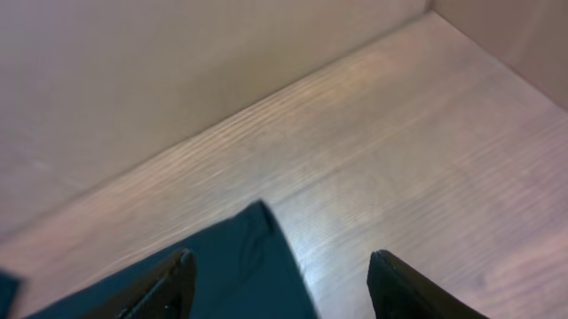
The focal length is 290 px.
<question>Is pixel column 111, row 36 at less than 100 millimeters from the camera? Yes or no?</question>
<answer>no</answer>
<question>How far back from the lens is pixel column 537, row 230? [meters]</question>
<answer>0.340 meters</answer>
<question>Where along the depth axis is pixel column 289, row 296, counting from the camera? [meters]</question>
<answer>0.347 meters</answer>
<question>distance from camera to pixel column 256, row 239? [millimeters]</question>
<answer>381 millimeters</answer>
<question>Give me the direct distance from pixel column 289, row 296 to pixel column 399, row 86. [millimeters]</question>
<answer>351 millimeters</answer>
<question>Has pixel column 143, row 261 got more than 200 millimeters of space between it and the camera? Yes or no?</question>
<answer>yes</answer>
